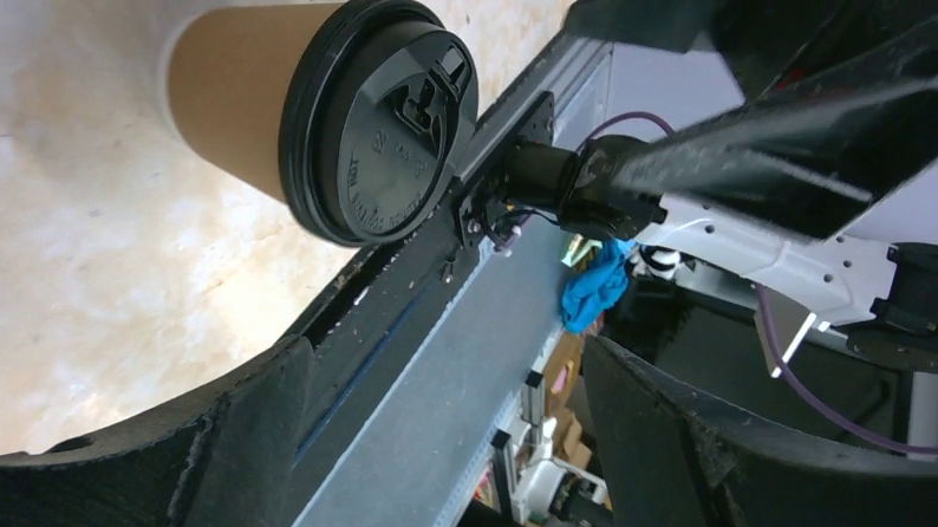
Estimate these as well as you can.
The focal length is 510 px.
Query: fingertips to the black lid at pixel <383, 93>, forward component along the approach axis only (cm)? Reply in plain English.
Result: In the pointing direction, the distance still to close between the jaws and the black lid at pixel <383, 93> is 6.7 cm.
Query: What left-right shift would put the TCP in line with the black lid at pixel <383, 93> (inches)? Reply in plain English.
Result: The left-right offset of the black lid at pixel <383, 93> with respect to the end effector is 0.8 in left.
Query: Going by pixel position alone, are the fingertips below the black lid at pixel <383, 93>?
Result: Yes.
